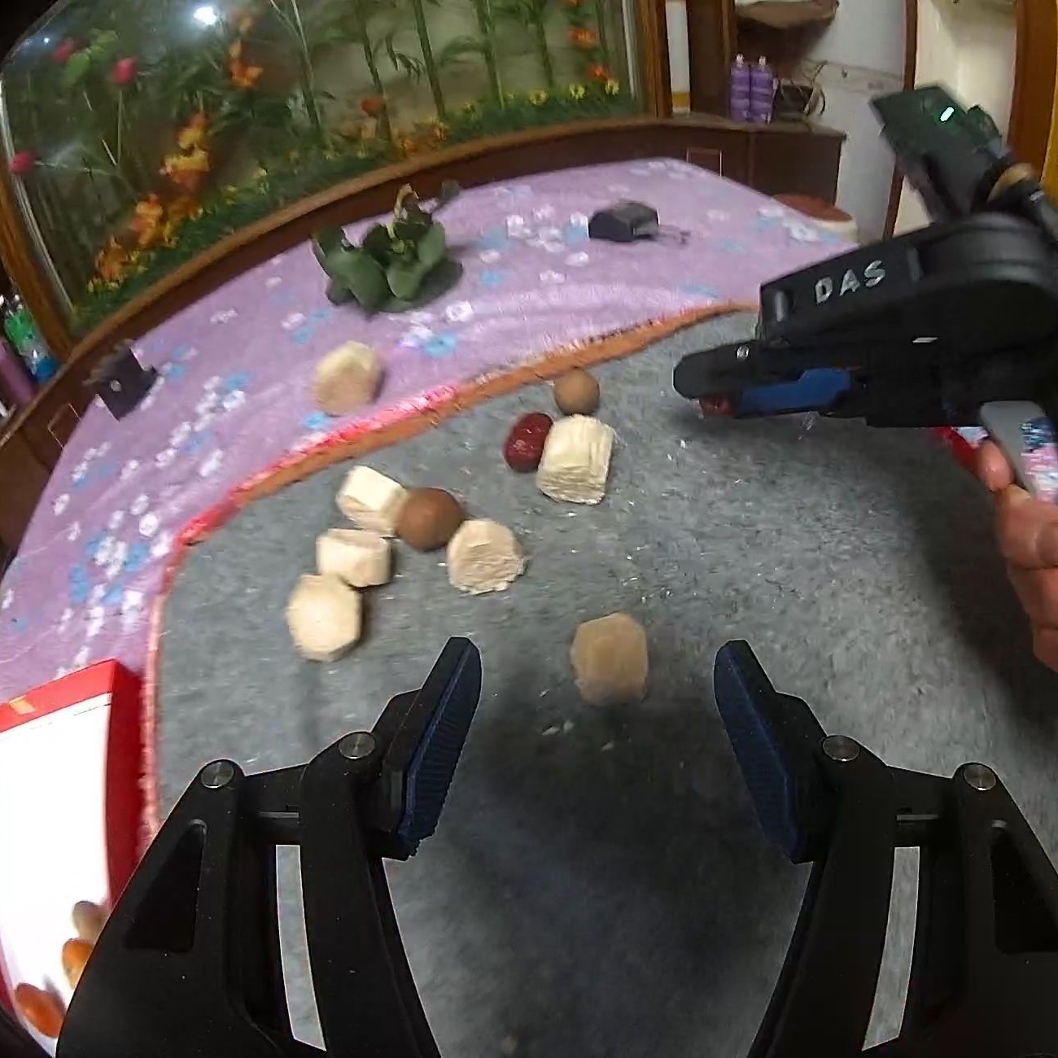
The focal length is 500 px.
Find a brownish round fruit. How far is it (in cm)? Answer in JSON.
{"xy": [431, 516], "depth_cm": 18.1}
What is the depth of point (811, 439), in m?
0.214
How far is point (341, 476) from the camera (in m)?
0.218
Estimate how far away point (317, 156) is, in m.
0.844
